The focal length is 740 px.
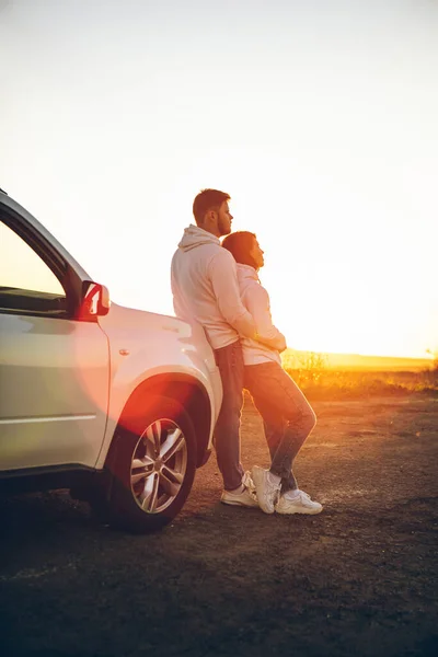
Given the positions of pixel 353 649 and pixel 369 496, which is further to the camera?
pixel 369 496

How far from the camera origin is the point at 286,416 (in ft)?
18.5

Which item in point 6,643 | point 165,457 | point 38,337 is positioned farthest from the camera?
point 165,457

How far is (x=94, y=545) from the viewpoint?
423cm

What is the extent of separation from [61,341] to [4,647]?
1715 millimetres

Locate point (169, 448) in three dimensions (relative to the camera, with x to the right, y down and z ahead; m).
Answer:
(-0.32, 0.77, 4.76)

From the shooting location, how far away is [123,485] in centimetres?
439

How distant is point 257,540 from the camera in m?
4.62

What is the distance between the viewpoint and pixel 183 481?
486cm

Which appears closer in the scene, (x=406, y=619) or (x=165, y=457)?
(x=406, y=619)

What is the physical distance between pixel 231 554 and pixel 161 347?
4.44ft

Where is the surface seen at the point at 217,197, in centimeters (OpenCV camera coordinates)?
(-1, -100, 562)

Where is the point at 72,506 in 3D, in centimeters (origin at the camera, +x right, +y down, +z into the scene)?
(-105, 128, 529)

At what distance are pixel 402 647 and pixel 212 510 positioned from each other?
8.34ft

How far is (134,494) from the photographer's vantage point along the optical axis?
14.7 ft

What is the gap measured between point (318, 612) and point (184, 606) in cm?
61

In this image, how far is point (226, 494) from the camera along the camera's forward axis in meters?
5.68

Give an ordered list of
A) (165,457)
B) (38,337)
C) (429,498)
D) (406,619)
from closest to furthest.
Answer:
(406,619) < (38,337) < (165,457) < (429,498)

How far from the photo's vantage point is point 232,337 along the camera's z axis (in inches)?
215

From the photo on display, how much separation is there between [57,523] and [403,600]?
2.25 m

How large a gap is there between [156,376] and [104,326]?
1.60ft

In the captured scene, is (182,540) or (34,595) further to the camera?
(182,540)

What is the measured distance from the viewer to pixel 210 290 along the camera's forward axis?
217 inches
